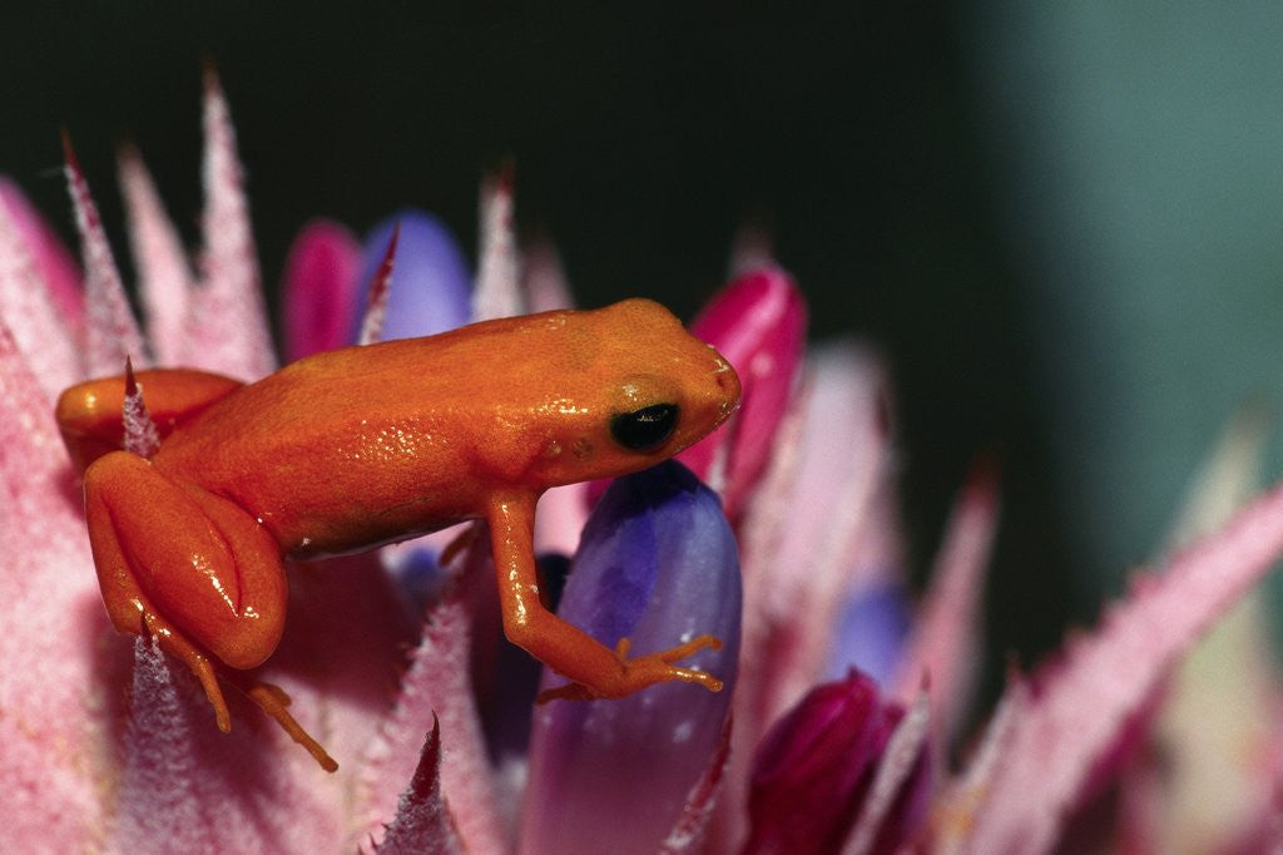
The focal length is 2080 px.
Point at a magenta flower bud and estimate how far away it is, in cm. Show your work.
Position in the image: (761, 370)
Edges: (728, 514), (771, 267)
Span in the image = sqrt((771 - 728)^2 + (514 - 267)^2) = 251 px
Physical span: about 1.0 cm
Depth = focal length * physical span / span in the image = 2080 * 1.0 / 251 = 8.3 cm
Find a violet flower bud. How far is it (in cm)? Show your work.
Position in the image: (655, 727)
Edges: (594, 850), (683, 469)
Span in the image = sqrt((683 - 594)^2 + (850 - 469)^2) = 391 px
Physical span: about 1.4 cm
Depth = focal length * physical span / span in the image = 2080 * 1.4 / 391 = 7.4 cm
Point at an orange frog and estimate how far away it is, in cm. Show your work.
Position in the image: (385, 479)
Edges: (93, 535), (734, 408)
Span in the image = sqrt((734 - 93)^2 + (535 - 408)^2) = 653 px
Physical span: about 2.2 cm
Depth = focal length * physical span / span in the image = 2080 * 2.2 / 653 = 7.0 cm
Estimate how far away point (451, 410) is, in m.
0.070
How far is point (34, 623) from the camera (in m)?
0.072
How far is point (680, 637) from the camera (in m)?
0.071
